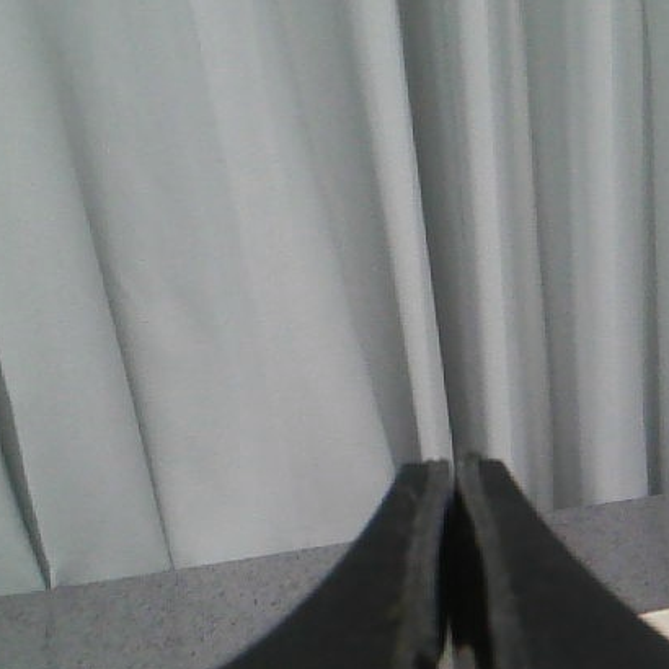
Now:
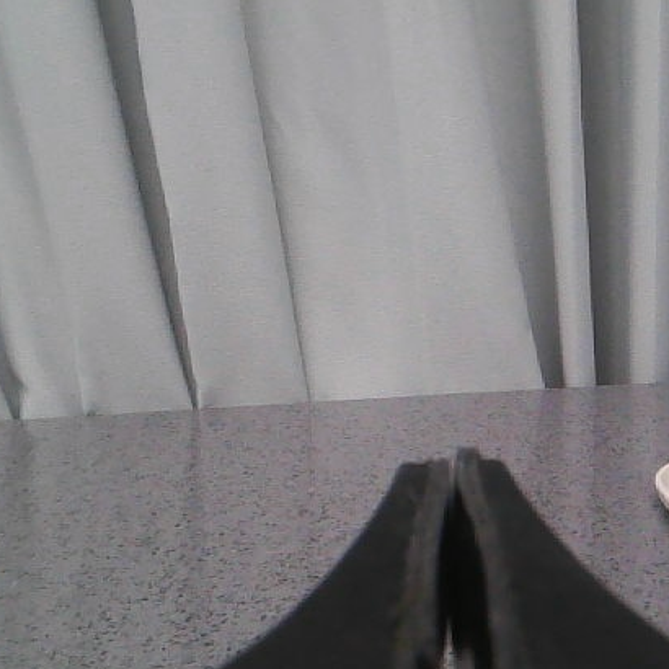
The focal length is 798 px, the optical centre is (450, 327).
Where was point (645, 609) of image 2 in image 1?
out of view
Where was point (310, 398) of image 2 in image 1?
[174, 566]
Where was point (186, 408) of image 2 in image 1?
[39, 589]
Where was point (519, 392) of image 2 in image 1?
hidden
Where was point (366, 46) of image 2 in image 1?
[215, 216]
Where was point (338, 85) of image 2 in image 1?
[188, 253]
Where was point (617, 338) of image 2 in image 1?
hidden
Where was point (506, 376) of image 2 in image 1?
hidden
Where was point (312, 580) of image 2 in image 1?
out of view
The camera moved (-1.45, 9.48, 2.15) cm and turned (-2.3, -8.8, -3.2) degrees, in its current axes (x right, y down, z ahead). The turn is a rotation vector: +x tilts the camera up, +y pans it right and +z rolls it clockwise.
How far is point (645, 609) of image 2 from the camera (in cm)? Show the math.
Same point in image 1: out of view, so can't triangulate
Depth by eye ≈ 34.0 cm
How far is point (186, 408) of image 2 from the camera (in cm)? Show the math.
Same point in image 1: (39, 589)
Lens distortion: small
Corrected for the turn = (39, 589) rotated by (2.3, 8.8, 3.2) degrees = (176, 520)
Parallax in y = 520 − 408 = 112 px
Pixels from centre = 520 − 327 = 193 px
Depth = (focal length × move down − pixels from centre × move ahead) / parallax = (798 × 9.48 − 193 × 2.15) / 112 = (7565.04 − 414.95) / 112 = 7150.09 / 112 = 63.8 cm
